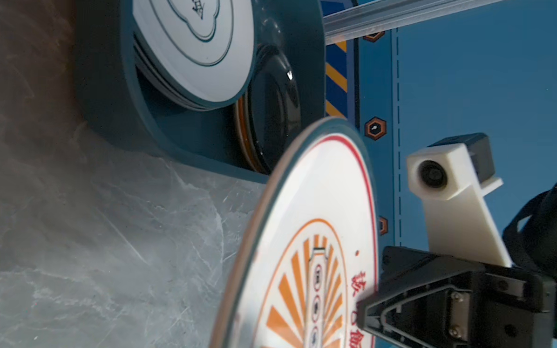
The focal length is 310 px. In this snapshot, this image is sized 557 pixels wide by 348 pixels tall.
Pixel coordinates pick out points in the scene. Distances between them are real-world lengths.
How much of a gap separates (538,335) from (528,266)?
75 millimetres

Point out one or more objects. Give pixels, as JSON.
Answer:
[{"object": "plastic bin", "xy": [102, 65]}]

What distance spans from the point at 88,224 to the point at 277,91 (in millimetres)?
274

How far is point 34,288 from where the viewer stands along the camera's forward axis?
0.518ft

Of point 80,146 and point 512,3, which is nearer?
point 80,146

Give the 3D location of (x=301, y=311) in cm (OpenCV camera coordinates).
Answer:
(0.8, 5.3, 12.7)

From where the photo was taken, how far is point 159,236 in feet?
0.829

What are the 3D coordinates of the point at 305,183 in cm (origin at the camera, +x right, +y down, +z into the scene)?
(0.9, 0.4, 12.2)

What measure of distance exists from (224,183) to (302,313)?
238 millimetres

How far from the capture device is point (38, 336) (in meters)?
0.158

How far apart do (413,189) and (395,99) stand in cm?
51.2

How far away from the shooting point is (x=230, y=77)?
29.6 cm

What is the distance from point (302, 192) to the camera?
121 mm

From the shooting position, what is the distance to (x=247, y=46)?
1.066 feet

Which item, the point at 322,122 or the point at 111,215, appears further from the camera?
the point at 111,215

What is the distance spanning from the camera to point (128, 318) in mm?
218

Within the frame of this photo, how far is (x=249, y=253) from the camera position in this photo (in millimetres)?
74

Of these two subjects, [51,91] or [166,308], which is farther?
[166,308]
